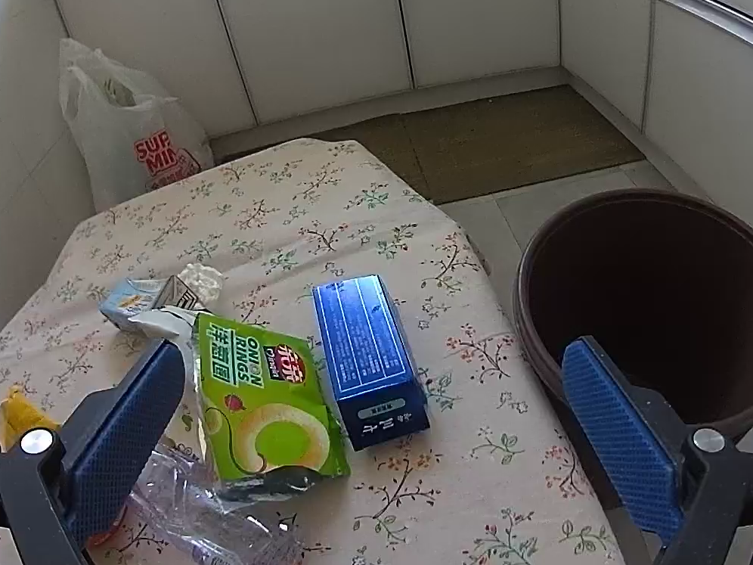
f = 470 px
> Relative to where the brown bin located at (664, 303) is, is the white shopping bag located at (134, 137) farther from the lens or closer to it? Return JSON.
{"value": "farther"}
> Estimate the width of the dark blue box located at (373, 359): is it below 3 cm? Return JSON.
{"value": false}
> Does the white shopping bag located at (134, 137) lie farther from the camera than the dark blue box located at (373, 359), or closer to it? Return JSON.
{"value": "farther"}
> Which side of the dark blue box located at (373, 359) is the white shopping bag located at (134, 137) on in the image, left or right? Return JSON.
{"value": "left"}
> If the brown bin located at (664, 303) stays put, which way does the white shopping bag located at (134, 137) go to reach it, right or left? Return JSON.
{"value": "right"}
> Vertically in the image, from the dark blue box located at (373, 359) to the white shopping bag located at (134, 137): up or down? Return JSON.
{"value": "up"}
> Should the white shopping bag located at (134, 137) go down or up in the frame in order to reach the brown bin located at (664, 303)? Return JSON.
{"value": "down"}
